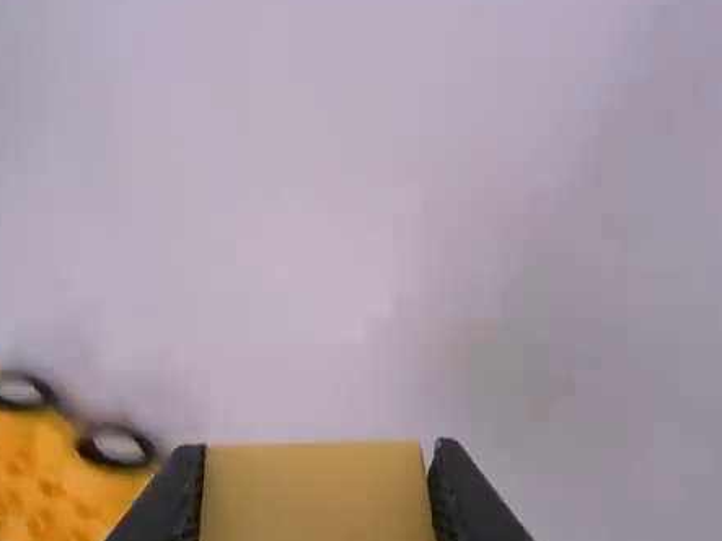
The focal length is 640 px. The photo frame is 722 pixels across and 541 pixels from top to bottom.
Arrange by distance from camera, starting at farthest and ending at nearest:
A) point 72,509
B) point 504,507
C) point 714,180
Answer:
point 72,509 → point 714,180 → point 504,507

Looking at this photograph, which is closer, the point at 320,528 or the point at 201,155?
the point at 320,528

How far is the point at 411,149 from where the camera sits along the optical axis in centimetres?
20.6

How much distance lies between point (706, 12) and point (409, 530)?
17.3cm

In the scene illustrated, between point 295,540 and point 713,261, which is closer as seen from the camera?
point 295,540

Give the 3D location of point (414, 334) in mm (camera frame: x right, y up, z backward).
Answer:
(17, -21, -208)

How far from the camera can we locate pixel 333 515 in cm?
8.3

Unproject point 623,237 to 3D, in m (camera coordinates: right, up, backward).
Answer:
(0.076, 0.010, -0.192)

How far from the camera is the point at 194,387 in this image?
0.749 ft

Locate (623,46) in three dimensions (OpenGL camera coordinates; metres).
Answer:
(0.077, 0.066, -0.190)

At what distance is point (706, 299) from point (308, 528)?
151mm

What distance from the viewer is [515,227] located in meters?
0.199

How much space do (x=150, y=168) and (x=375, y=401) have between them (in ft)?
0.381

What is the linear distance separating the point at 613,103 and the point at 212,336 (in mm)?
150

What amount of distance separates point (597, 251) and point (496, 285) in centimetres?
3.1

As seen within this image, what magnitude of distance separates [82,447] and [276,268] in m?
0.091

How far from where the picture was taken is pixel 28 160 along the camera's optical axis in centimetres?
24.3

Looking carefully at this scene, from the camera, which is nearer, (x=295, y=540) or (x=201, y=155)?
(x=295, y=540)

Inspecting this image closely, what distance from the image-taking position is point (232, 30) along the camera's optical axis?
22.0 centimetres

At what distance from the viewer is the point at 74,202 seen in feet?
0.782

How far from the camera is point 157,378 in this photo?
23.2cm

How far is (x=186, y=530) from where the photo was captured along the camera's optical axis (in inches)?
2.99

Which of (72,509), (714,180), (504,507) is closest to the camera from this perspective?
(504,507)
